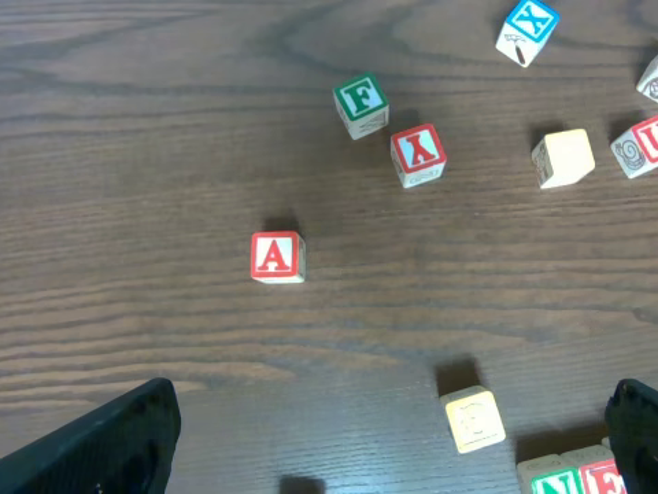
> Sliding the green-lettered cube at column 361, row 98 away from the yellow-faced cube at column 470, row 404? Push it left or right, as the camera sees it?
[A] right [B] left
B
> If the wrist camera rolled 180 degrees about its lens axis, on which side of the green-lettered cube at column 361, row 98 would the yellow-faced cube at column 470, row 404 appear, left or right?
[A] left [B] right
A
